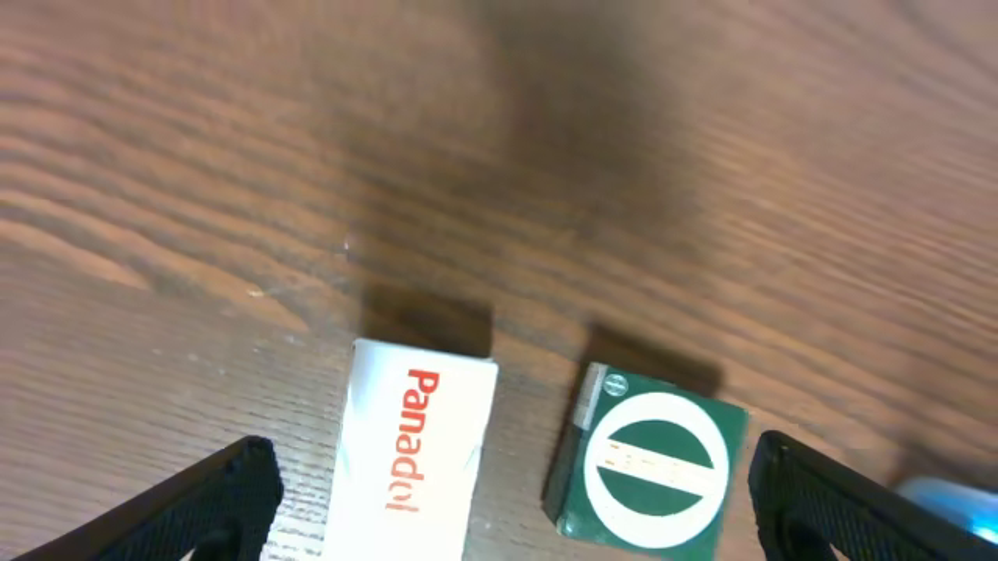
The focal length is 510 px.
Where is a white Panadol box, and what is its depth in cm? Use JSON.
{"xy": [421, 390], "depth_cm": 17.3}
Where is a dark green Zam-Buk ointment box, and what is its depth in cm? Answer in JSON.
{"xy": [646, 460], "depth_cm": 18.6}
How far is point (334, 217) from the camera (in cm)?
20.2
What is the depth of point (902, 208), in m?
0.242
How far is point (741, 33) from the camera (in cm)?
23.6
